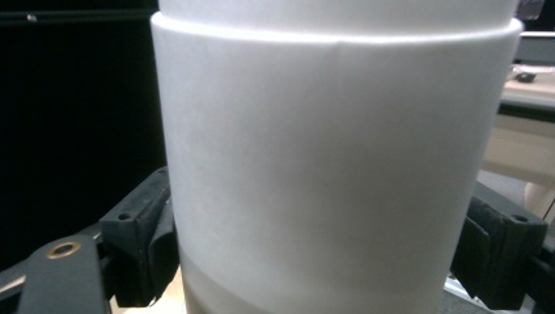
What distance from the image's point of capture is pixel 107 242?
0.214 feet

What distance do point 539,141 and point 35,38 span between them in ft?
5.944

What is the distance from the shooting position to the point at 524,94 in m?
1.117

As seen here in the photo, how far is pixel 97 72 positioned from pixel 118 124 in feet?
0.568

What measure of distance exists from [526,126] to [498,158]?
182 millimetres

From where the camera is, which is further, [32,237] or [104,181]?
[104,181]

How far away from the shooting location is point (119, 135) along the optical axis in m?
0.924

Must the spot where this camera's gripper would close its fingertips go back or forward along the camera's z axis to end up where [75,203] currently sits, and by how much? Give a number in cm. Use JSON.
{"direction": "forward", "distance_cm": 70.3}

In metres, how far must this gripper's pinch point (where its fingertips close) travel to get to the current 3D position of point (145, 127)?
0.997

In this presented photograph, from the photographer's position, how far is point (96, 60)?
895 mm

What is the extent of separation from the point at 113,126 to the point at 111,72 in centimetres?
17.8

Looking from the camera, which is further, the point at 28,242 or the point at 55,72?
the point at 55,72

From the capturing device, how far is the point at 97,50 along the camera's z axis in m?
0.899

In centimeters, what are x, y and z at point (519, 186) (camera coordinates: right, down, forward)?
(122.4, 14.9, 142.8)

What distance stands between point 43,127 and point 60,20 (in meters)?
0.321

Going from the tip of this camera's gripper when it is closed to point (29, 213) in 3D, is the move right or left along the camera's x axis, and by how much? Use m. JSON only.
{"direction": "left", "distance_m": 0.655}

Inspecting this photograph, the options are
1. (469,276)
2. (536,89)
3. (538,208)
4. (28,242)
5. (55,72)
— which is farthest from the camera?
(538,208)

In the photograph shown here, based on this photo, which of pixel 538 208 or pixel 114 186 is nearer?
pixel 114 186

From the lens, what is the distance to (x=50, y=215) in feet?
2.526

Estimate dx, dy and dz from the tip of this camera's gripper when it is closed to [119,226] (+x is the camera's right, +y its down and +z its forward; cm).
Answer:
(-4.4, 0.9, -4.8)

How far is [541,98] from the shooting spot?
1.080m

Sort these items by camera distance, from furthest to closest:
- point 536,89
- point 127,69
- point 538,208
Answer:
point 538,208, point 536,89, point 127,69

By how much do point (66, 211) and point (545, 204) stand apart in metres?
1.825

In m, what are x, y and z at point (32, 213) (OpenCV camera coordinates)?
(-0.644, 0.150, 0.742)

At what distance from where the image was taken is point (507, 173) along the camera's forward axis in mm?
1277

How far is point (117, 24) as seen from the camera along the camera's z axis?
94.2 centimetres

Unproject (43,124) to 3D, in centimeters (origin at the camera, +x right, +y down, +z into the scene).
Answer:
(-65.0, -8.9, 78.7)
